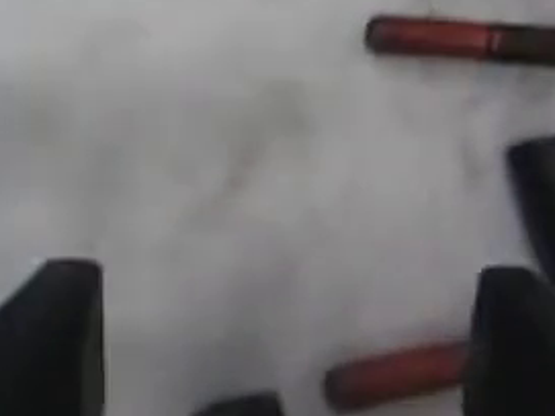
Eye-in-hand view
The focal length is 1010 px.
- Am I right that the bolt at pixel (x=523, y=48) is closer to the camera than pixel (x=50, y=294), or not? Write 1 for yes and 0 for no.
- 0
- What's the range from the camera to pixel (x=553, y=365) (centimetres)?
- Estimated at 9.5 cm.
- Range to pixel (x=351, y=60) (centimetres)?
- Looks like 22.9 cm.
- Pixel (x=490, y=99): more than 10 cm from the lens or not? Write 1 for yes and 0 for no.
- 1
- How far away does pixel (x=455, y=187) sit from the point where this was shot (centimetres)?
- It's roughly 23.3 cm from the lens.
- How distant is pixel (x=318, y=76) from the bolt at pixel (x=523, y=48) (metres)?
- That's roughly 0.050 m.
